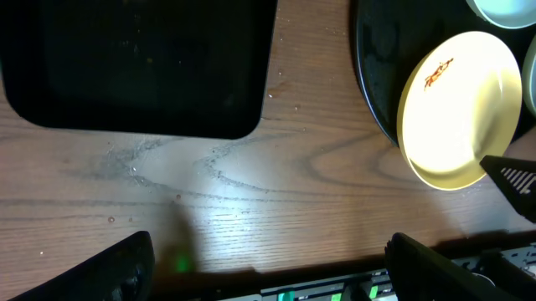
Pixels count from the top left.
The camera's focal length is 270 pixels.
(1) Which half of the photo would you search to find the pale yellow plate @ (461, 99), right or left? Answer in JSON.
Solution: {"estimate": "right"}
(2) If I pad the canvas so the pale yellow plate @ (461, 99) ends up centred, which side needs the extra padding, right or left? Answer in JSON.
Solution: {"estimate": "right"}
